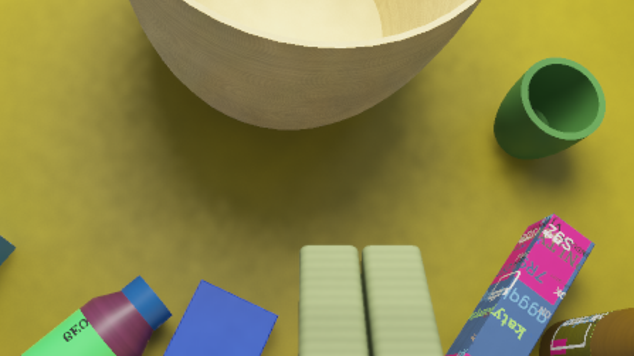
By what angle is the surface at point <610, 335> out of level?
Around 64°
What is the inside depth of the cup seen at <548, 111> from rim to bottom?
Around 5.3 centimeters
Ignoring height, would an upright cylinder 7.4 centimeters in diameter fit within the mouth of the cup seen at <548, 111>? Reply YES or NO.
NO
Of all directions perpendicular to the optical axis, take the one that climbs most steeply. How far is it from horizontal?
Around 19°
